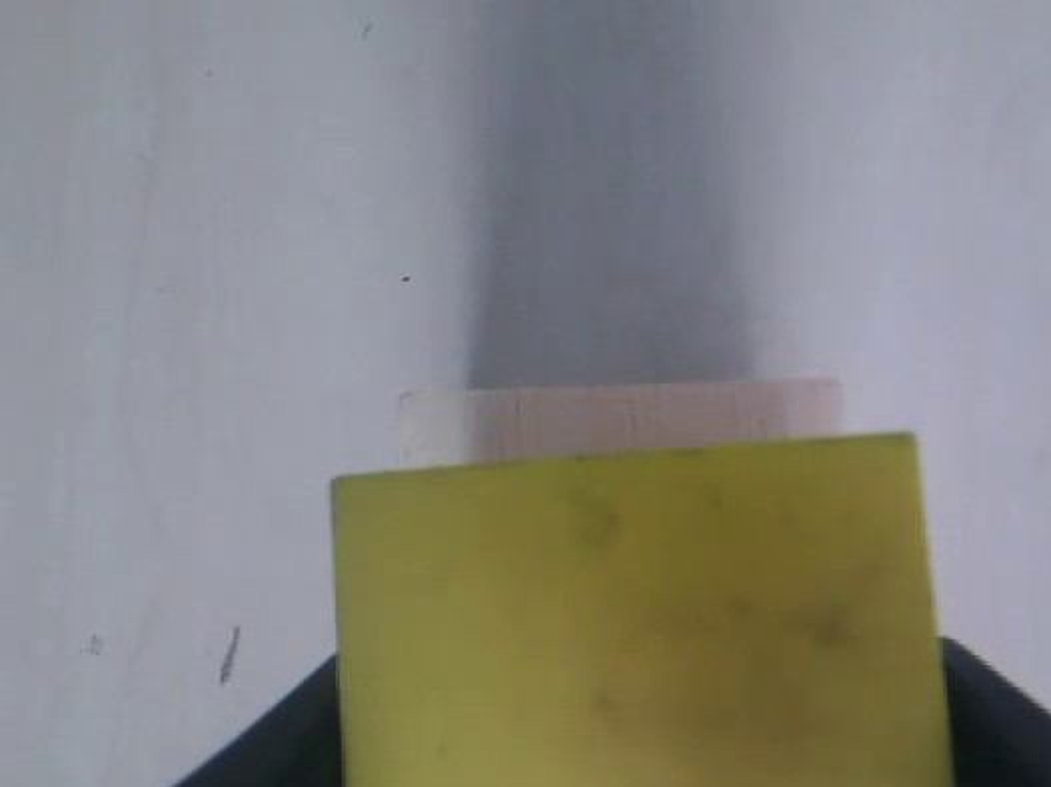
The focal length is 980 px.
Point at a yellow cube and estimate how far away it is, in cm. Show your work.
Location: (640, 700)
Endpoints: (343, 727), (945, 695)
Size in the image = √((945 − 343)² + (727 − 695)²) = 603 px
Actual size ≈ 6.1 cm
Distance = focal length × actual size ÷ size in the image = 980 × 6.1 ÷ 603 = 9.9 cm
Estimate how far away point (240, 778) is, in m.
0.09
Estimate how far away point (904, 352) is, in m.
0.26
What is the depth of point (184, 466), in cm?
24.8
